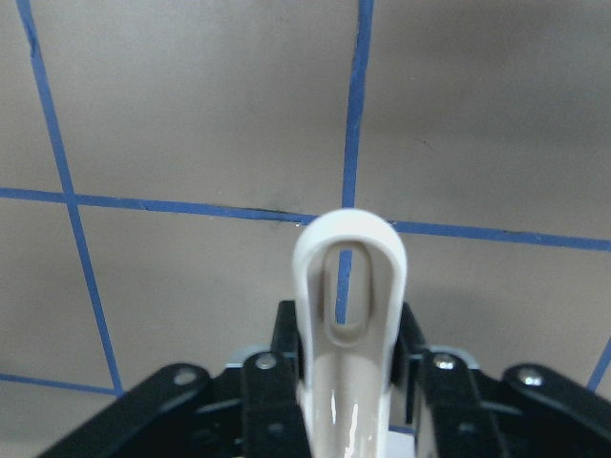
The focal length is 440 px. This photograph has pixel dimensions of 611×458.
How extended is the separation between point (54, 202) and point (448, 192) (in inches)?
13.11

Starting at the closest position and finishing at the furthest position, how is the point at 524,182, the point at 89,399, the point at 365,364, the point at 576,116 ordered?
the point at 365,364, the point at 576,116, the point at 524,182, the point at 89,399

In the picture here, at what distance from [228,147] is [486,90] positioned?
189 millimetres

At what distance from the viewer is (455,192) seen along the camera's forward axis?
0.332 metres

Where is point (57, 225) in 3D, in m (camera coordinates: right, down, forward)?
(-0.227, -0.002, 0.398)

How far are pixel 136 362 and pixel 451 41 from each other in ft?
1.401

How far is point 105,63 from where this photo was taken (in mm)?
324

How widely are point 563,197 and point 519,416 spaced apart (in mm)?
272

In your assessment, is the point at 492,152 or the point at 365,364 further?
the point at 492,152

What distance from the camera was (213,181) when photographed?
356 mm

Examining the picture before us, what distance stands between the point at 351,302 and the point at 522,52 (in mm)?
231

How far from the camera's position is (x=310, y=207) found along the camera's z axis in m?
0.355

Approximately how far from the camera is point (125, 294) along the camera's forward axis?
1.387 feet

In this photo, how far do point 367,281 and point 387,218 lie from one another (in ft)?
0.708

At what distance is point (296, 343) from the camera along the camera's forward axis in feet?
0.416

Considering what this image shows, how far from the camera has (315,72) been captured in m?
0.307

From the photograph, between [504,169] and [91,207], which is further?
[91,207]

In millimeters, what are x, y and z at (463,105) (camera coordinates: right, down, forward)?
(106, -84, 303)

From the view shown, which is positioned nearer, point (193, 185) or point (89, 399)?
point (193, 185)

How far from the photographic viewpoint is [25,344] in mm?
481

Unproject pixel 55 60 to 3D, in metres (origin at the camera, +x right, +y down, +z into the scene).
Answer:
(-0.191, -0.126, 0.331)

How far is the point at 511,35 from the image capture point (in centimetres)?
28.1

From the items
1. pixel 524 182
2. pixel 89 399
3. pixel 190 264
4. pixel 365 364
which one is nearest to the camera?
pixel 365 364
